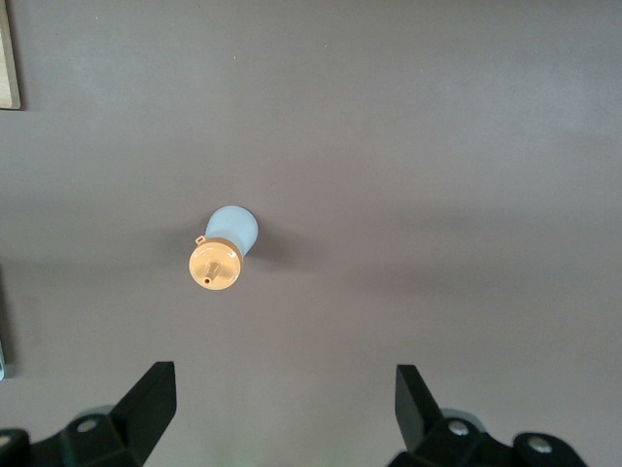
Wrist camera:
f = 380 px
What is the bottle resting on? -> A plain grey surface.
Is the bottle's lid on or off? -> The lid is on the bottle.
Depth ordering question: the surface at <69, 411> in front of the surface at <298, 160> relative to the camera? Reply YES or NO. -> NO
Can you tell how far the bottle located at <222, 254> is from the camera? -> 38.7 cm from the camera.
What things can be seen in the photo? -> A light blue bottle with an orange-yellow lid, two black gripper fingers, a pale wood-coloured piece at the upper left edge and a bit of a light blue object at the lower left edge, all over a grey surface.
